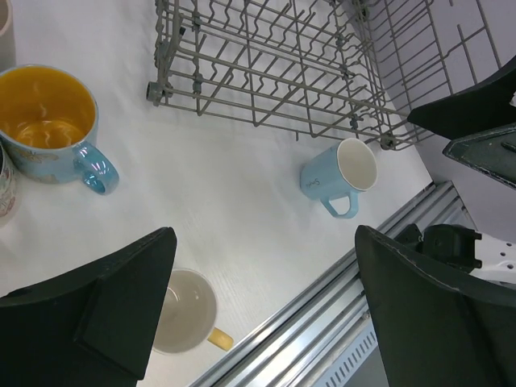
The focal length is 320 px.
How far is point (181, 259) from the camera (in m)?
0.415
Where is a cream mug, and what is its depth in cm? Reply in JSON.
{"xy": [189, 310], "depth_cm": 36.3}
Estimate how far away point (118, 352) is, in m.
0.093
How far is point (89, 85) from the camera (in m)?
0.411
